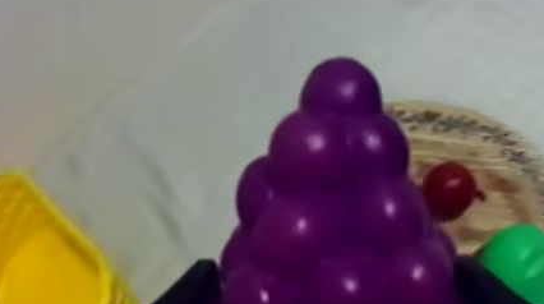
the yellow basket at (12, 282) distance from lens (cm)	51.8
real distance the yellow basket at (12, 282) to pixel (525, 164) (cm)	59.3
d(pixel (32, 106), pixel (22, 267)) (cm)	18.9
